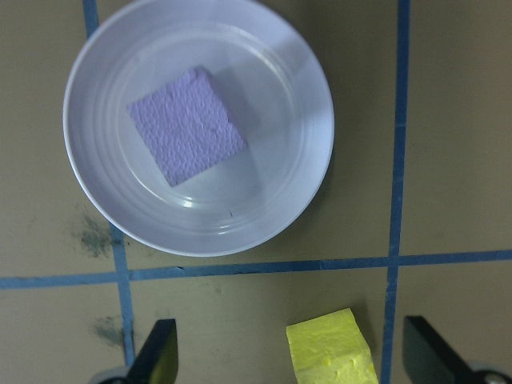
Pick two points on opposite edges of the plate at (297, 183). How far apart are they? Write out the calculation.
Actual size ≈ 19.8 cm
Opposite edges: (63, 128), (334, 128)
Apparent size = 334 − 63 = 271 px
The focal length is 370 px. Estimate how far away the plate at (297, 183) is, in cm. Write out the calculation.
Depth = focal length × actual size / apparent size = 370 × 19.8 / 271 = 27.0 cm
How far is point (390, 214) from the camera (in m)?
0.322
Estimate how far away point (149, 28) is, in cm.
27.0
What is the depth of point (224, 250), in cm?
29.3
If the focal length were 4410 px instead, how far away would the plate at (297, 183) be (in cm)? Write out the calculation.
Depth = focal length × actual size / apparent size = 4410 × 19.8 / 271 = 322.2 cm
